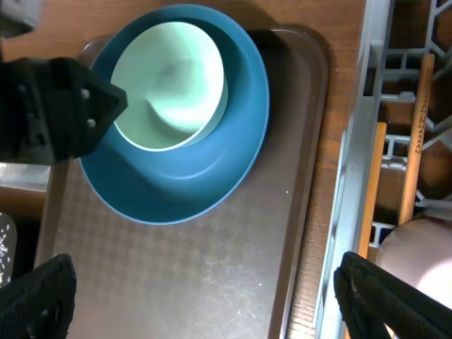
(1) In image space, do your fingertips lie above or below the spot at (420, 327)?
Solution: above
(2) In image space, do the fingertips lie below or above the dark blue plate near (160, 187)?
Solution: below
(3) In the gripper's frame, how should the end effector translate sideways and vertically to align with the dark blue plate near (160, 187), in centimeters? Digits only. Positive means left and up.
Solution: (+4.3, -8.0)
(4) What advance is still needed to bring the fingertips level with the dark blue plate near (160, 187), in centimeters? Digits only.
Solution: 20.9
